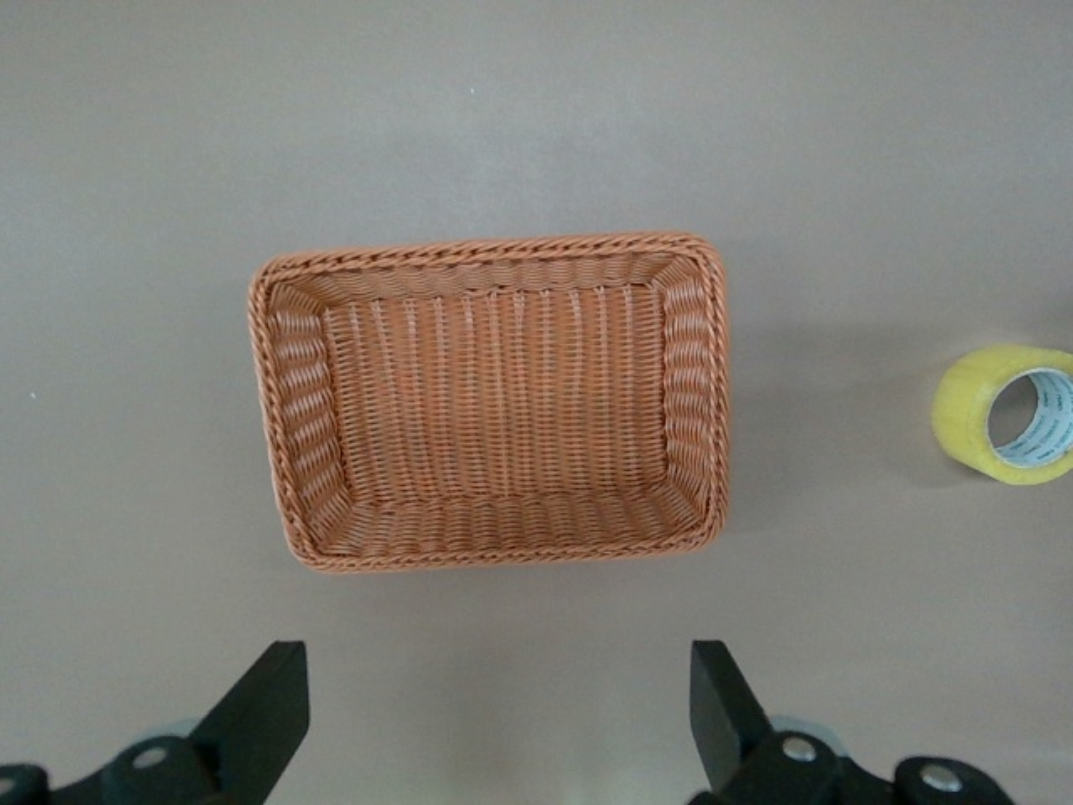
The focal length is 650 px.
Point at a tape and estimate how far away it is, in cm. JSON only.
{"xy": [963, 403], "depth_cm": 52.1}
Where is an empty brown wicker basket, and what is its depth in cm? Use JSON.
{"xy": [487, 554], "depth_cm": 50.6}
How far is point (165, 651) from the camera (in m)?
0.581
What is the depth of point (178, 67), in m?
0.483
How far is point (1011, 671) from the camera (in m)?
0.604
